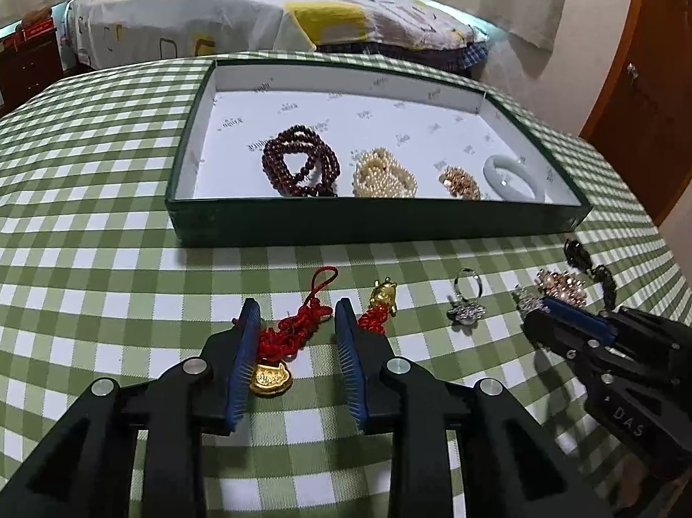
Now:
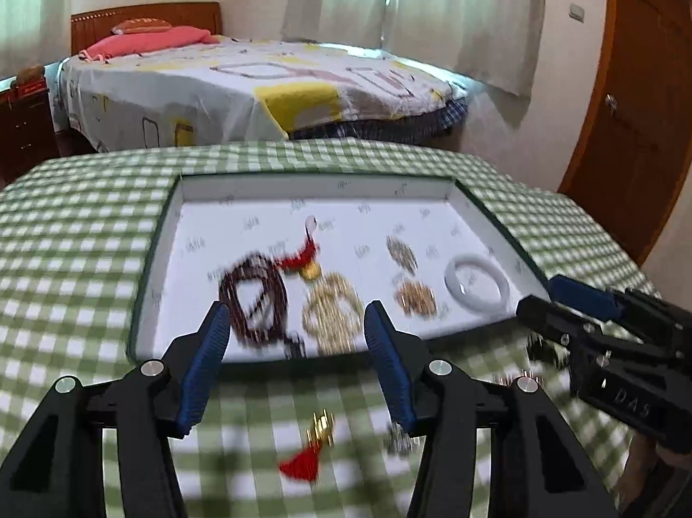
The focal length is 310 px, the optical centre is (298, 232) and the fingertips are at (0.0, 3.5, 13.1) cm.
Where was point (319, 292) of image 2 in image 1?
[367, 162]
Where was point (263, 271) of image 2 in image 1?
[308, 141]
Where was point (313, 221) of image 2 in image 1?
[352, 110]
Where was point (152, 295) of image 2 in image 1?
[191, 160]
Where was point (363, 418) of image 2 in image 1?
[424, 288]
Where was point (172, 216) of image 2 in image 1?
[208, 98]
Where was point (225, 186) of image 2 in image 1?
[261, 74]
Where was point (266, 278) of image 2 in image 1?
[312, 147]
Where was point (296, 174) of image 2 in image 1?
[333, 67]
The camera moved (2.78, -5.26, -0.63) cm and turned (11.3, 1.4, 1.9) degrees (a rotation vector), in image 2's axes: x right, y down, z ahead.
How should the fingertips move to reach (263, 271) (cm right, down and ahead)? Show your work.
Same point in image 1: (308, 141)
Lens distortion: small
Corrected for the turn = (308, 141) rotated by (-11.3, -1.4, -1.9) degrees = (298, 204)
Disparity in y = 204 − 271 = -67 px
Pixels from centre = 204 − 232 = -28 px
Depth = (focal length × move down − pixels from centre × move ahead) / disparity = (310 × (-5.26) − (-28) × (-0.63)) / (-67) = (-1630.6 − 17.64) / (-67) = -1648.24 / (-67) = 24.6 cm
Right of the camera = (x − centre x) × depth / focal length = (263 − 298) × 24.6 / 310 = -2.8 cm
Down from the camera = (y − centre y) × depth / focal length = (271 − 232) × 24.6 / 310 = 3.1 cm
Offset = (right, down, depth) − fingertips = (-2.8, 3.1, 24.6) − (0.0, 3.5, 13.1) = (-2.8, -0.4, 11.5) cm
Between the fingers? no
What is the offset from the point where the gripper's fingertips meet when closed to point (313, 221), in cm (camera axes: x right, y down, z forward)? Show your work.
Same point in image 1: (352, 110)
Lens distortion: too large to triangulate
Depth by eye ≈ 30.9 cm
Right of the camera = (x − centre x) × depth / focal length = (313 − 298) × 30.9 / 310 = 1.5 cm
Down from the camera = (y − centre y) × depth / focal length = (221 − 232) × 30.9 / 310 = -1.1 cm
Offset = (right, down, depth) − fingertips = (1.5, -1.1, 30.9) − (0.0, 3.5, 13.1) = (1.5, -4.6, 17.8) cm
Between the fingers? no
